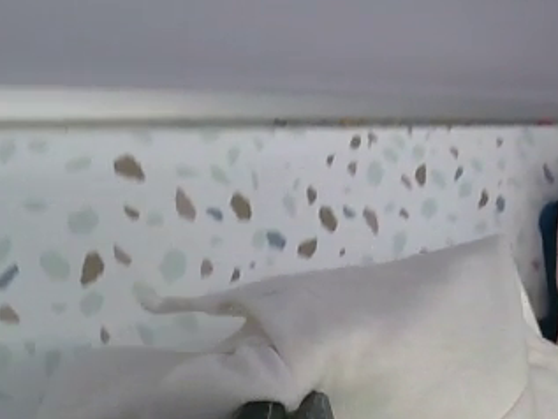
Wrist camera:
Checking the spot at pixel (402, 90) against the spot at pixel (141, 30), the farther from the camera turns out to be the spot at pixel (402, 90).
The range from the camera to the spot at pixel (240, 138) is 482mm.
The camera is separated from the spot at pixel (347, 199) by 516mm.
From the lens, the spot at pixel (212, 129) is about 474mm away.
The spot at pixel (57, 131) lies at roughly 416mm from the camera.
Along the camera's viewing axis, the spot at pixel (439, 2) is 470mm out.
